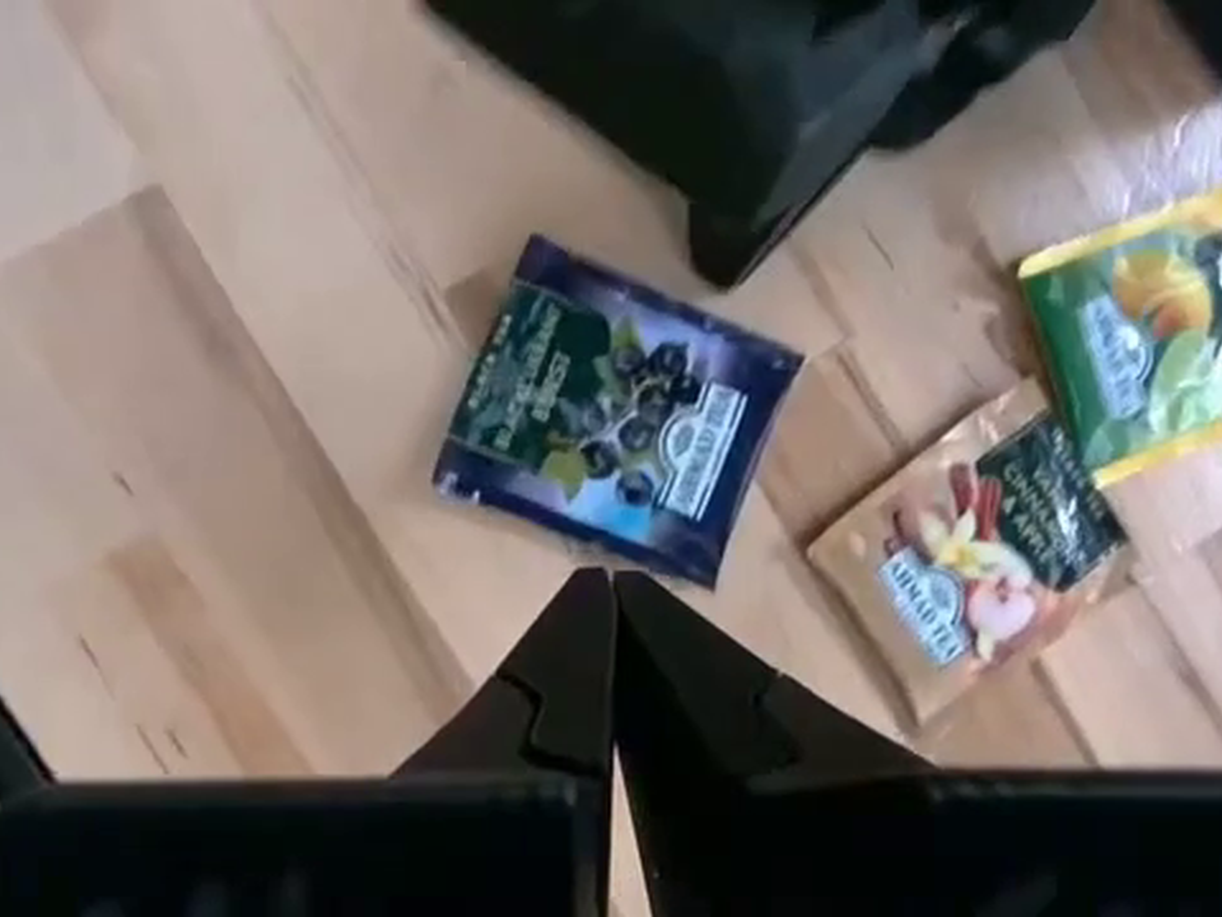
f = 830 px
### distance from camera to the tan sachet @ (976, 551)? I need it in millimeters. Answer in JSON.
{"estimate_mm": 214}

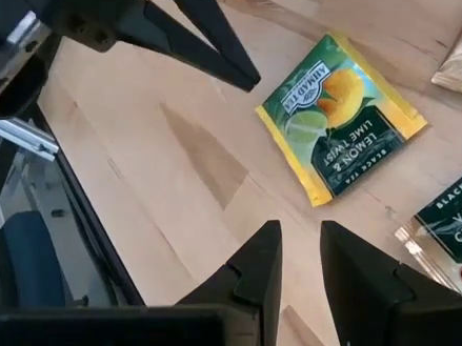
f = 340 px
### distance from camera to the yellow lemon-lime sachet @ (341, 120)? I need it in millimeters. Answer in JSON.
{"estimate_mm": 171}

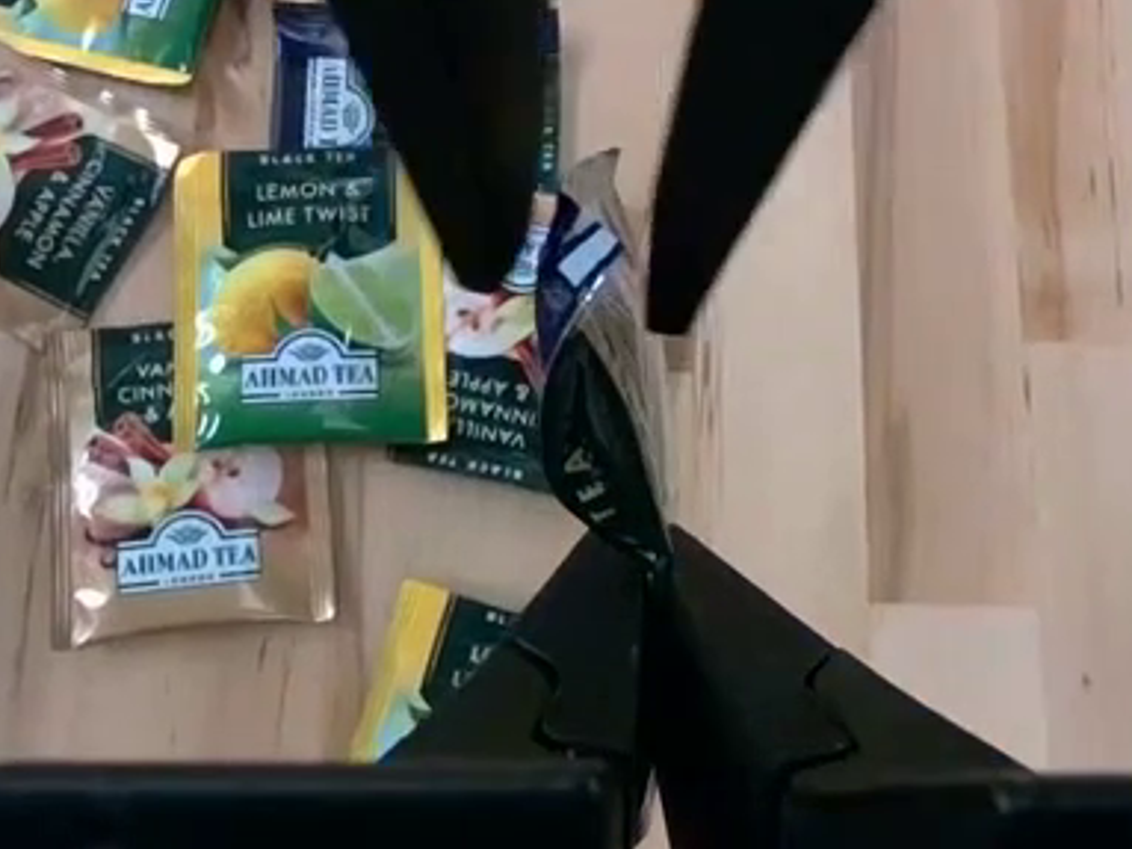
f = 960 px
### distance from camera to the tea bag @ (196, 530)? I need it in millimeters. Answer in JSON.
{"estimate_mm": 225}

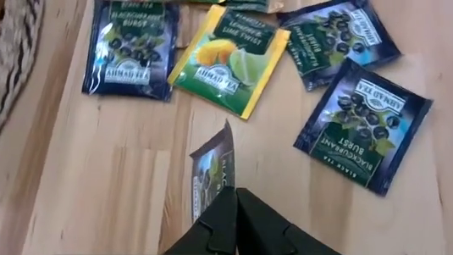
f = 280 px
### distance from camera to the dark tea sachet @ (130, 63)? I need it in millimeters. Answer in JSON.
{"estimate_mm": 199}

